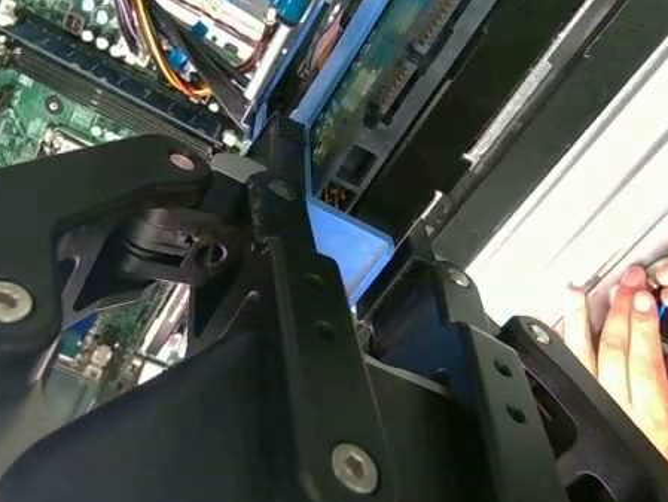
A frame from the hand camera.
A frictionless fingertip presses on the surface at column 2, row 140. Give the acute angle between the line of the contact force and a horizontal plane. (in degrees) 89
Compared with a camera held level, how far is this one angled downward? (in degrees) 56
